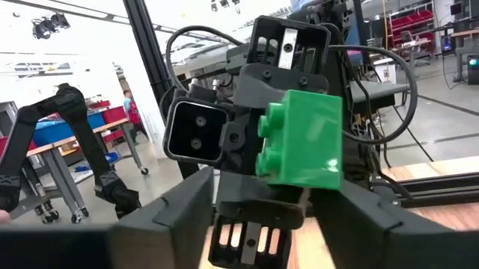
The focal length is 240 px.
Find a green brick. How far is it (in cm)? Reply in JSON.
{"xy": [304, 140], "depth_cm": 8.4}
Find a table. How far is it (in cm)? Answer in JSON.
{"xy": [425, 173], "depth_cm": 56.6}
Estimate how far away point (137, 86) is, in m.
3.701
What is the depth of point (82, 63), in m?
3.810
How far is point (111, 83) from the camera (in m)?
4.060
